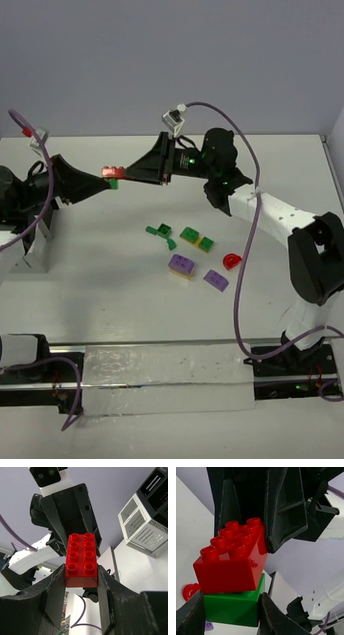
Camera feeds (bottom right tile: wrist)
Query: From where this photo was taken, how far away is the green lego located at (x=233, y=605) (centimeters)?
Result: 12.9
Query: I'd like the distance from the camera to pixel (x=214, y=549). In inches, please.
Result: 5.1
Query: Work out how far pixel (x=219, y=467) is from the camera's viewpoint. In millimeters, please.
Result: 209
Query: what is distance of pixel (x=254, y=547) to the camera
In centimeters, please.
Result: 13.6
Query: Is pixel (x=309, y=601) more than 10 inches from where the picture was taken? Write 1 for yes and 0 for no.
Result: 1
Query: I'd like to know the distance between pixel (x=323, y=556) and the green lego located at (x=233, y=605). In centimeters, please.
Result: 80.1
